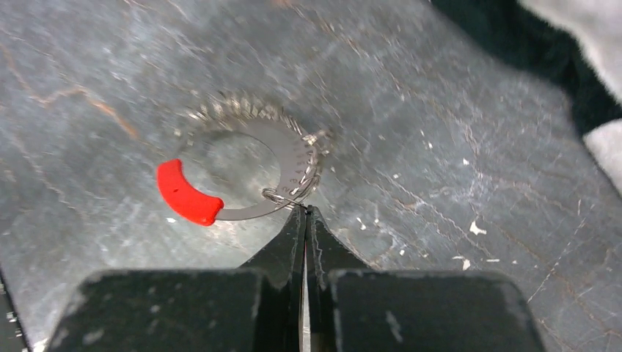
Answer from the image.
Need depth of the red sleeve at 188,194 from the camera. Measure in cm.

~17.7cm

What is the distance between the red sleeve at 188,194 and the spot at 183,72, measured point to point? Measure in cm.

~13.9cm

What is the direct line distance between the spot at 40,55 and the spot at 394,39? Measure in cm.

~32.4cm

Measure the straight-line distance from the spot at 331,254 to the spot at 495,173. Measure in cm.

~17.7cm

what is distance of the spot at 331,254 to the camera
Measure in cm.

~8.9cm

